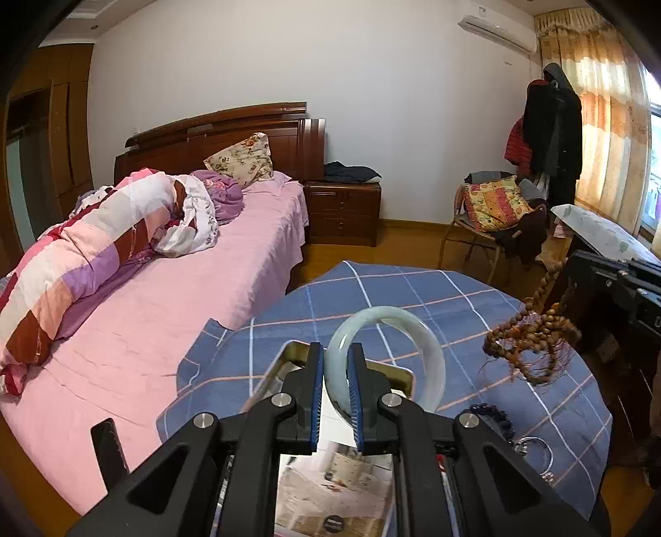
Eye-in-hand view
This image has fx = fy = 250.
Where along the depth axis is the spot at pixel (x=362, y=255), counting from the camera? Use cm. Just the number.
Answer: 175.2
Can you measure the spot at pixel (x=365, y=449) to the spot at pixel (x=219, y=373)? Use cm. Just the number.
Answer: 26.6
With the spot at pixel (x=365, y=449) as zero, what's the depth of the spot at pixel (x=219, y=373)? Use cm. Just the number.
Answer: 21.2
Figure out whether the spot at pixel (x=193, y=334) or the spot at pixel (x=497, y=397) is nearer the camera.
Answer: spot at pixel (x=497, y=397)
